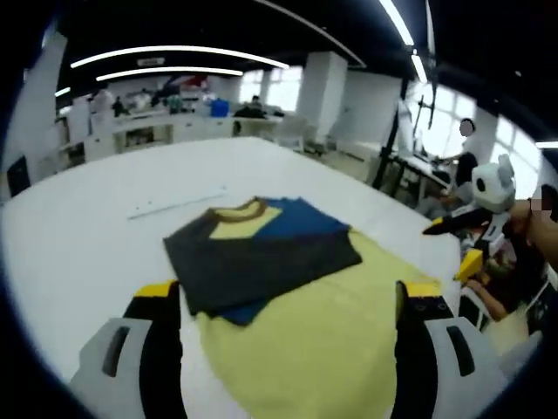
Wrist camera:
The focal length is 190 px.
A string stretched from pixel (255, 58) to pixel (438, 214) would measure 5.75 metres.
A string stretched from pixel (177, 228) to pixel (359, 349) would measure 0.34 metres.
A string stretched from pixel (399, 67) to pixel (203, 114) would measure 4.53 metres.
From the camera's viewpoint, the farther of pixel (399, 67) and pixel (340, 250) is pixel (399, 67).
